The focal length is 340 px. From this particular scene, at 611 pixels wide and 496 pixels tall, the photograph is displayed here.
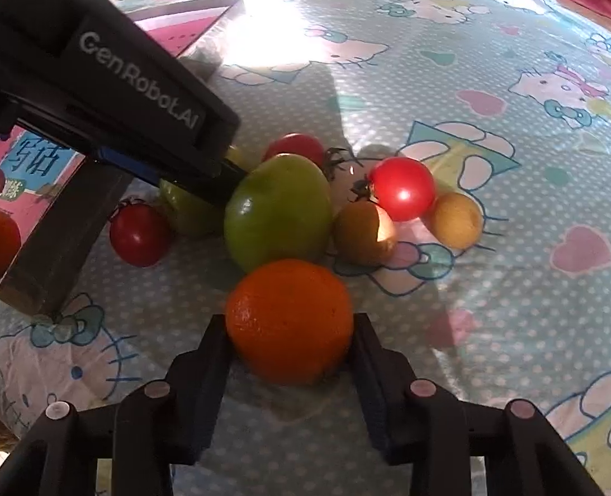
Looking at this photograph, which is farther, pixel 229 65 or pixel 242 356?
pixel 229 65

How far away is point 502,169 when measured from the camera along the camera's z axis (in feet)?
0.512

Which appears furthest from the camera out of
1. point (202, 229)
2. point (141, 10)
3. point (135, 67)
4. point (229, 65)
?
point (141, 10)

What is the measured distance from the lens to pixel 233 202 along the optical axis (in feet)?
0.390

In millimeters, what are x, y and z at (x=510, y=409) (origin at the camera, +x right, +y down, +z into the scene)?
(51, 41, 68)

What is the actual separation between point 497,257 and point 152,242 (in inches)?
5.90

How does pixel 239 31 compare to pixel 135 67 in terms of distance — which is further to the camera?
pixel 239 31

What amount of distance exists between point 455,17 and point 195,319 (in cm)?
36.4

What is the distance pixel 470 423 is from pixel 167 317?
118mm

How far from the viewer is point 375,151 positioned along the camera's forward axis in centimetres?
17.3

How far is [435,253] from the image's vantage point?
13.8 centimetres

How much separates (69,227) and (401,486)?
17.7 centimetres

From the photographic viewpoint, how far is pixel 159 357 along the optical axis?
0.404 feet

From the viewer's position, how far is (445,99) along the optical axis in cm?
19.3

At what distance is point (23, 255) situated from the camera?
115 mm

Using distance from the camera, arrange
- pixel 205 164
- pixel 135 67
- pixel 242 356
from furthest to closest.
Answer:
1. pixel 242 356
2. pixel 205 164
3. pixel 135 67

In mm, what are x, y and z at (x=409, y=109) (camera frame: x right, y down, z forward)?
(64, -83, 190)

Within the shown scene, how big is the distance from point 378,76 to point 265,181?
0.149 meters

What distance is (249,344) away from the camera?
4.00 inches

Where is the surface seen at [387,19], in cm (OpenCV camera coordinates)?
(8.2, -22.0, 27.2)

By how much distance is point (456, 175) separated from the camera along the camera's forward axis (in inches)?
6.24

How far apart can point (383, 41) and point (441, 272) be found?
0.213m

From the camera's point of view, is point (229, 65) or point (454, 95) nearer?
point (454, 95)
